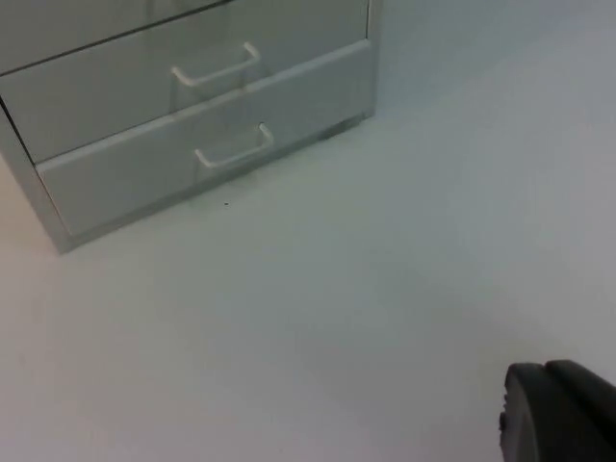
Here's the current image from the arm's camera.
Tell me the distance from the viewpoint to the surface at x=471, y=162. -> I'd estimate 584 millimeters.
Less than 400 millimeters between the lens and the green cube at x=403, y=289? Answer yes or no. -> I don't see the green cube anywhere in the frame.
